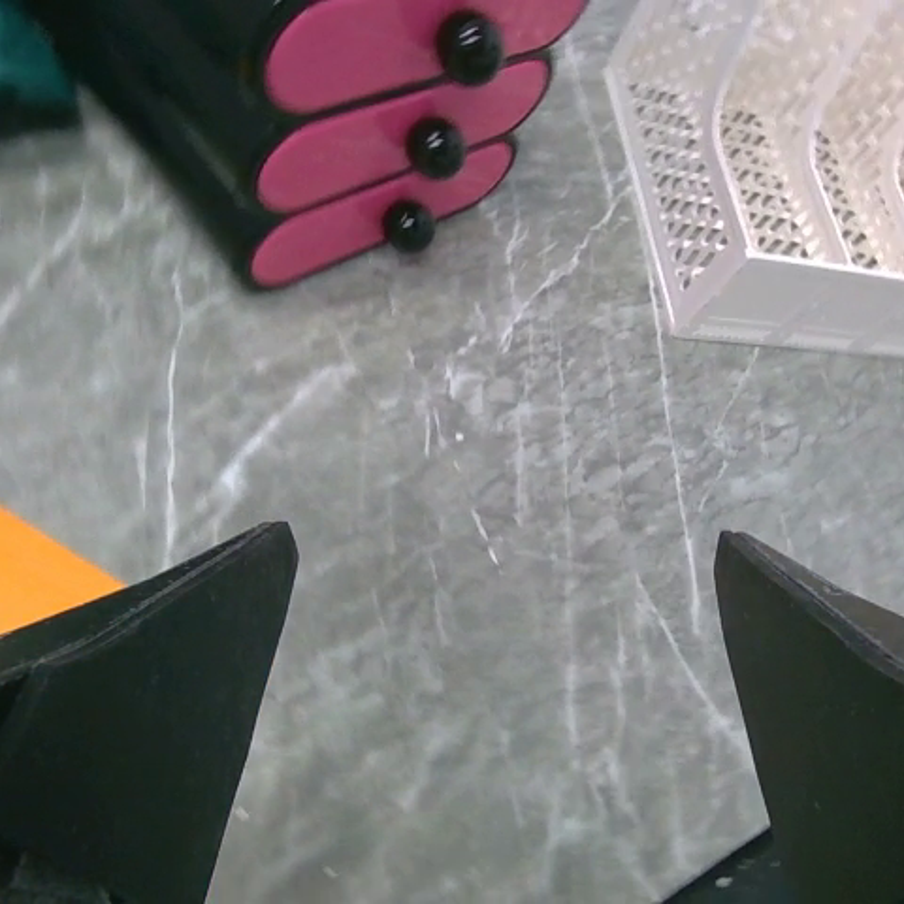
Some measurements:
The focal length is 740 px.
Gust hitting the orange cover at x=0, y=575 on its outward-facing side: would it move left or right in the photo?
Right
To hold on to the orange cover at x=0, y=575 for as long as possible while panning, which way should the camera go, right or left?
Left
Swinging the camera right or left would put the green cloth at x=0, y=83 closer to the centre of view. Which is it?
Left
